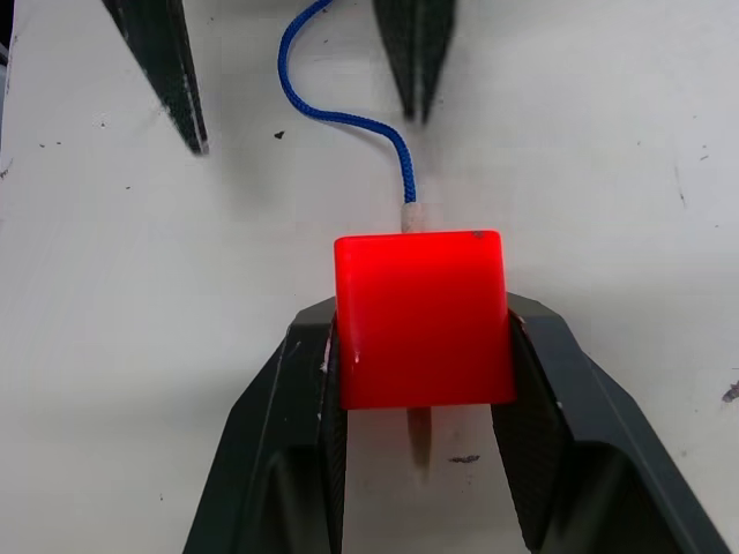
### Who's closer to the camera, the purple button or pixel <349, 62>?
No purple button visible

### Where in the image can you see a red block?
<423, 317>

